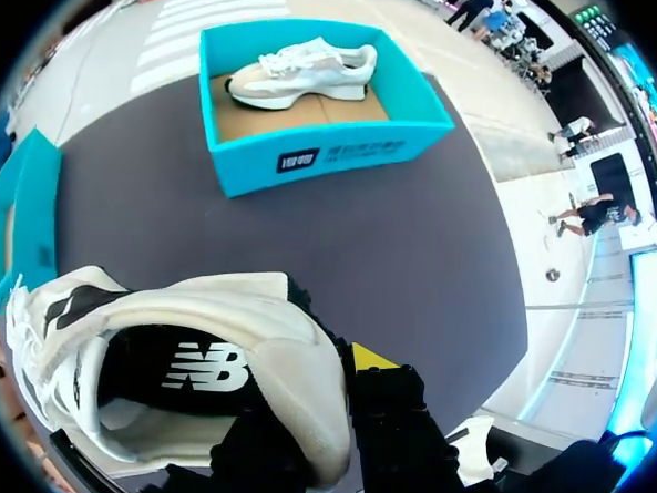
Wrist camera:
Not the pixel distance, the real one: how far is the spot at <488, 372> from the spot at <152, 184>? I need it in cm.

about 83.2 cm

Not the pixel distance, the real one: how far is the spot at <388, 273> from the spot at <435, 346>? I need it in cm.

about 18.5 cm

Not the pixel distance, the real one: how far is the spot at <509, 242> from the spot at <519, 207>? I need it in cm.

about 199.8 cm

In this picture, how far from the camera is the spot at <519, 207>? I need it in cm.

about 181.5 cm

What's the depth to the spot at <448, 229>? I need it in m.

about 0.446 m

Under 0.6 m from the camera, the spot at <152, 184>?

yes

